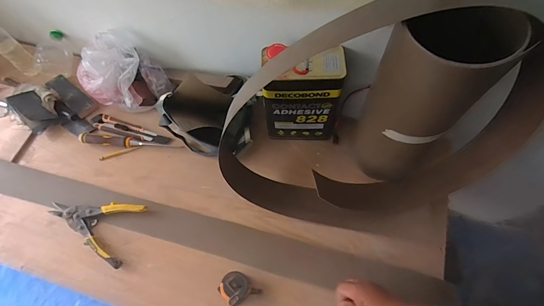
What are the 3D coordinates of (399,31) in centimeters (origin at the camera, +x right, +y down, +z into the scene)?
(18.7, -17.8, 44.3)

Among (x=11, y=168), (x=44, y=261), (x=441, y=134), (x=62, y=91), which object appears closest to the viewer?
(x=441, y=134)

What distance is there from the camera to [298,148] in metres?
0.80

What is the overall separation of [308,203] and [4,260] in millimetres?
735

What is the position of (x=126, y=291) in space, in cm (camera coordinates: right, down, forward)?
(-32.1, 30.5, 66.7)

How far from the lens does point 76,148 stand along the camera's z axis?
33.04 inches

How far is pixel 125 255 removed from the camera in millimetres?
696

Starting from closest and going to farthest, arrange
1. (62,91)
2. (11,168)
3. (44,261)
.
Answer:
(44,261)
(11,168)
(62,91)

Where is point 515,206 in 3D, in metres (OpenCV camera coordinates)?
(0.917, 0.200, 1.136)

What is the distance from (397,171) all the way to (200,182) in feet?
1.55

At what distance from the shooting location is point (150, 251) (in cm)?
69.7

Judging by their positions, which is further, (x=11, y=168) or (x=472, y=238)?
(x=472, y=238)

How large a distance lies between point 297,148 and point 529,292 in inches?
50.44

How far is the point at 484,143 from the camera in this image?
2.184ft

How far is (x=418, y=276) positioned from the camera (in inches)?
25.33

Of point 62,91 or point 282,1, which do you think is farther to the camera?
point 62,91

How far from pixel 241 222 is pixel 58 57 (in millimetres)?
773

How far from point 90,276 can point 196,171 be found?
332 millimetres

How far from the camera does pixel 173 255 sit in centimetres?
68.9

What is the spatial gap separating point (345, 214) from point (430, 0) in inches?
18.73

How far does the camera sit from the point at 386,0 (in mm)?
485

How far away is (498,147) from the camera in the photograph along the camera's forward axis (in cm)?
64.0
